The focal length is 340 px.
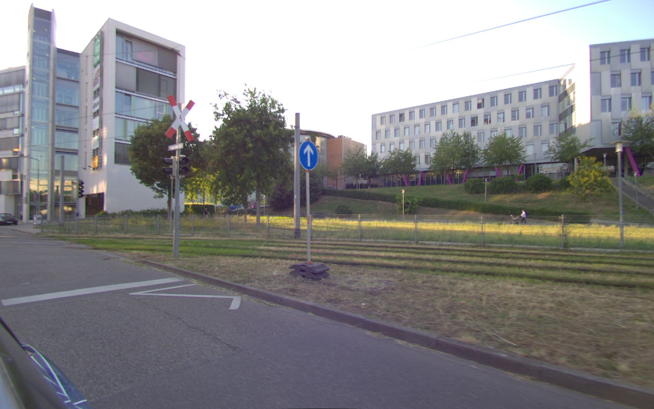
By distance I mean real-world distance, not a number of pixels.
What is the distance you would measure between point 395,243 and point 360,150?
64.2 meters

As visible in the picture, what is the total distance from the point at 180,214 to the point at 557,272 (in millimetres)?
46304

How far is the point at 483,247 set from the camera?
12.8 m

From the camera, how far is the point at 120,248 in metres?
13.7

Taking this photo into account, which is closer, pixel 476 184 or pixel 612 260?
pixel 612 260

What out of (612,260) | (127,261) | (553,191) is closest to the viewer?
(612,260)

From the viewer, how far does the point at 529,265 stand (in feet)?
27.1

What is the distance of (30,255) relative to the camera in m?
11.9

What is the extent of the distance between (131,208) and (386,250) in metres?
40.8

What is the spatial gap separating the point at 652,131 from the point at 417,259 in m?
57.5

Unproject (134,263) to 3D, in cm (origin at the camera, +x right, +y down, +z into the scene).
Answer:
(-545, 171, 990)

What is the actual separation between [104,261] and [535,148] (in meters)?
79.1

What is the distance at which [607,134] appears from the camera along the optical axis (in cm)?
5316

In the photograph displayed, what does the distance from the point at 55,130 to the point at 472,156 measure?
239 feet

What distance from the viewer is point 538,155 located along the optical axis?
6947cm

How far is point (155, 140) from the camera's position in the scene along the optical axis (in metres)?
32.4

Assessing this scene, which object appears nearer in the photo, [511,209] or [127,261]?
[127,261]

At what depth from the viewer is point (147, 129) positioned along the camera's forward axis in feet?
116

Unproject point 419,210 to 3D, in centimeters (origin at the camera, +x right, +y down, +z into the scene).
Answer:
(1566, 111, 5471)

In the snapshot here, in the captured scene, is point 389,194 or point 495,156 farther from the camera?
point 389,194

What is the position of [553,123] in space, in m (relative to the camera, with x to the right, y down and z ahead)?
(46.43, -15.49, 68.25)

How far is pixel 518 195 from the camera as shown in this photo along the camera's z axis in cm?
5025

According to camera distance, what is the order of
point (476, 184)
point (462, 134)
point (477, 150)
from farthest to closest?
point (462, 134) → point (477, 150) → point (476, 184)
